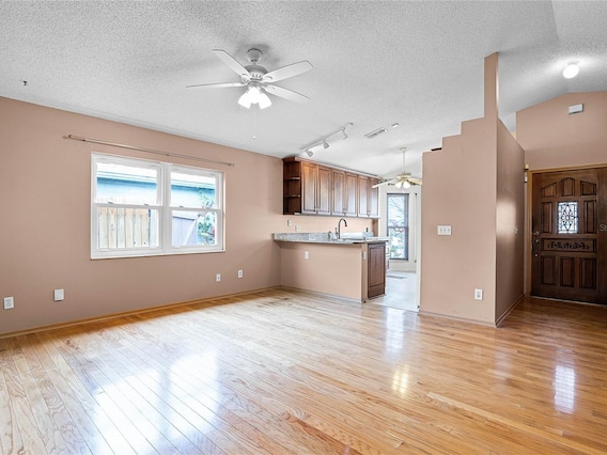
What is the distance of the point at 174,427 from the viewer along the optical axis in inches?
75.1

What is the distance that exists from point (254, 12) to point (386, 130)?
3.56 metres

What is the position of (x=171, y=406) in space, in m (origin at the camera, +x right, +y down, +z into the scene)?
(-0.85, 1.16, 2.13)

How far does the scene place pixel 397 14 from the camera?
2.87 metres

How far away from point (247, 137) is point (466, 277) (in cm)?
368

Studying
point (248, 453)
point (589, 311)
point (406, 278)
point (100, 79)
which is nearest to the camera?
point (248, 453)

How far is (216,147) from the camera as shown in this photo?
5278mm

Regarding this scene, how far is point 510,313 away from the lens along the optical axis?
14.6ft

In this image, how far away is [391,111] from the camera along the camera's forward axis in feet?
16.2

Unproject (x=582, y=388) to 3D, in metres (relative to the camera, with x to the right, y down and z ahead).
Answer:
(2.00, 1.15, 2.43)

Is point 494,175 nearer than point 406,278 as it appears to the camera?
Yes

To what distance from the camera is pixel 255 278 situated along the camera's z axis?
5876 mm

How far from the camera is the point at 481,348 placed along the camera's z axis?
3.18 metres

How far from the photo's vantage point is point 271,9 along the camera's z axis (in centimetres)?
265

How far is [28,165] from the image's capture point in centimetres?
348

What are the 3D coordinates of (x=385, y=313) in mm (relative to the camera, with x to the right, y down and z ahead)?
(1088, 1150, 4468)

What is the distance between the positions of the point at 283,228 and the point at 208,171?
1.87 m

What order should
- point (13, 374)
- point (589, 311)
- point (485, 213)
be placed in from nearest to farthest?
1. point (13, 374)
2. point (485, 213)
3. point (589, 311)

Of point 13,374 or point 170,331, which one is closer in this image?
point 13,374

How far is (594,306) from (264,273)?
16.6 ft

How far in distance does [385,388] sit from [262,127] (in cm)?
389

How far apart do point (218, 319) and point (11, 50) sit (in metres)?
3.26

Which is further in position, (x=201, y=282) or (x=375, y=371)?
(x=201, y=282)
